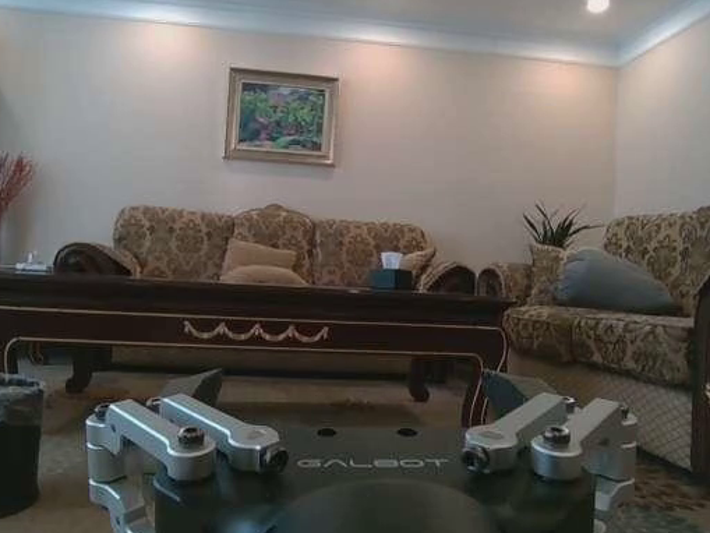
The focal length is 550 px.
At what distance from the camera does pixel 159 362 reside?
2.867 m

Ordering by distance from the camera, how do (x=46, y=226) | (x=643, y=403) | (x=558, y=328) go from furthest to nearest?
(x=46, y=226), (x=558, y=328), (x=643, y=403)

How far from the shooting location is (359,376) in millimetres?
3081

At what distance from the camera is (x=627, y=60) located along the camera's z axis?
431.0 centimetres

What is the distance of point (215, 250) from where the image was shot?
138.19 inches

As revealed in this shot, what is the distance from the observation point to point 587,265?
244.5 cm

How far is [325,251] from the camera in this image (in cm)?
363.7

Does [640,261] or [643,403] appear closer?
[643,403]

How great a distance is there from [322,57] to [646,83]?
239.8cm

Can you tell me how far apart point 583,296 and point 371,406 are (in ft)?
3.431

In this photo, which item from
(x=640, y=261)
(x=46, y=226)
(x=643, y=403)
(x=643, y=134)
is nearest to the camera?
(x=643, y=403)

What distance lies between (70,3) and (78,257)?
6.855 ft

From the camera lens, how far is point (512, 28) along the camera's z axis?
422.9 centimetres

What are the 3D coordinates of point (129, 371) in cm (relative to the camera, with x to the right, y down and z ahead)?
(-119.2, 55.7, 282.5)

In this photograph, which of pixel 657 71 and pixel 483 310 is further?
pixel 657 71

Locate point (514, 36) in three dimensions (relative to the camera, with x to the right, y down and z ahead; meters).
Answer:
(1.229, -1.781, 4.246)

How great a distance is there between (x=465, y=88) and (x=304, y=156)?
4.421 ft

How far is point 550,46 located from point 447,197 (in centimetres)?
147.6

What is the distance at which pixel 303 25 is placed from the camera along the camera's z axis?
396.9 centimetres

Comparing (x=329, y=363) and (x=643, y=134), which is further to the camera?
(x=643, y=134)

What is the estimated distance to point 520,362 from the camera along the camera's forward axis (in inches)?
100.31

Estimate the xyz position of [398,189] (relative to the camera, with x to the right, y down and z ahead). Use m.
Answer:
(0.315, -0.572, 4.057)

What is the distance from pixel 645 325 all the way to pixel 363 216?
2.458 metres
